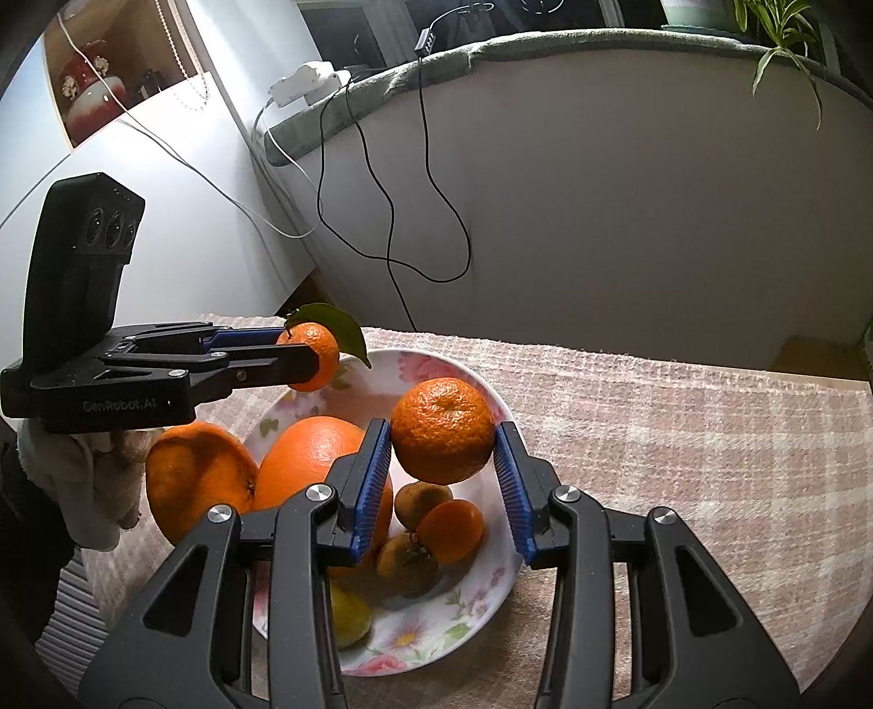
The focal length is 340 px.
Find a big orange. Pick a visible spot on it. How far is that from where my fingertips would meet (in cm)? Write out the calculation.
Where the fingertips would meet: at (440, 436), depth ≈ 12.9 cm
Big orange: at (441, 422), depth ≈ 10.8 cm
Forward = object depth − fingertip depth = 10.8 − 12.9 = -2.1 cm
Right of the fingertips ≈ 0.0 cm
Down from the fingertips ≈ -1.1 cm
Total distance = √(forward² + right² + down²) = √((-2.1)² + 0.0² + (-1.1)²) = 2.4 cm
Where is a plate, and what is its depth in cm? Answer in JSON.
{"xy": [413, 631], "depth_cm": 9.7}
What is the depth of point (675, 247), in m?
0.36
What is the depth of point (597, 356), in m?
0.19
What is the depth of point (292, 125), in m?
0.44
